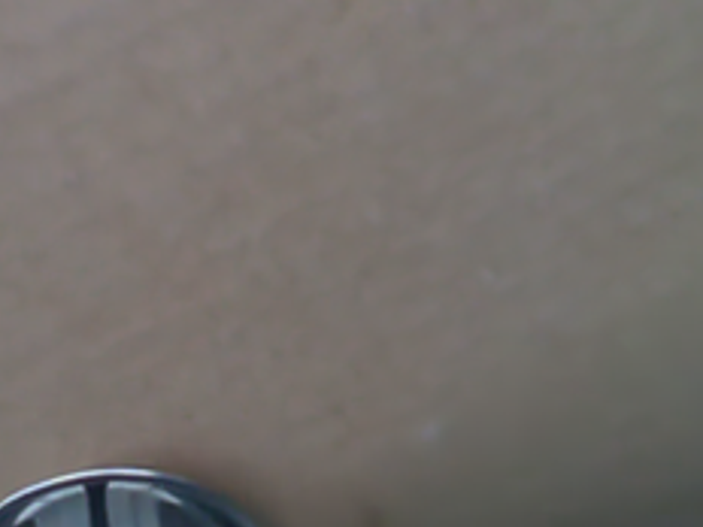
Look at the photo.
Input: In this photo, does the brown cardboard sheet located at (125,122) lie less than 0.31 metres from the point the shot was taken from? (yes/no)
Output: Yes.
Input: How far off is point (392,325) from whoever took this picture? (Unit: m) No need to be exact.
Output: 0.23
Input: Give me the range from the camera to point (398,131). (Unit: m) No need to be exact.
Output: 0.22
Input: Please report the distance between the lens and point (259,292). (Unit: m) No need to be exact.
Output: 0.23
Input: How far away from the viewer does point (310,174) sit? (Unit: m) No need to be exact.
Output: 0.22
